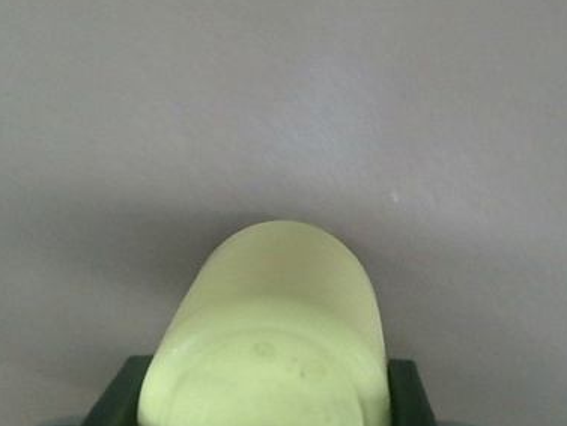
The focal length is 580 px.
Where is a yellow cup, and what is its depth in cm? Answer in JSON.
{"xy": [265, 401], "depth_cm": 12.4}
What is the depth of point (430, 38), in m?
0.222
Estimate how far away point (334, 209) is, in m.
0.219
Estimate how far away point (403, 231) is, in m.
0.219
